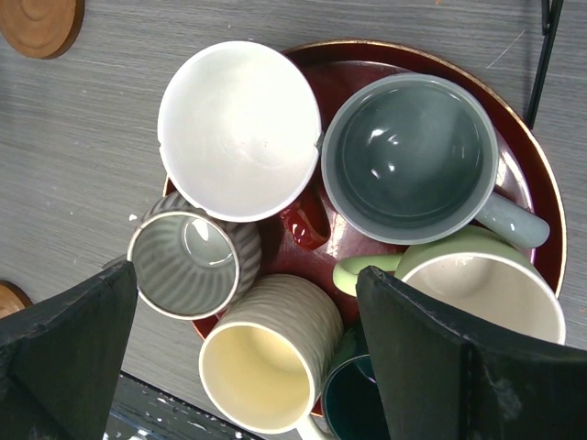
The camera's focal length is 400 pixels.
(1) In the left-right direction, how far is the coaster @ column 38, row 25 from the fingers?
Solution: Left: 20 centimetres
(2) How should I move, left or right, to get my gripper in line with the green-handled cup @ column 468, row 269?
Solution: Right
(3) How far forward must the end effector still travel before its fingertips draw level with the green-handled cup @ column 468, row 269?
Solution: 8 centimetres
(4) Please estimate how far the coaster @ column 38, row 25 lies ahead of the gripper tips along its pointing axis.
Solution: 31 centimetres
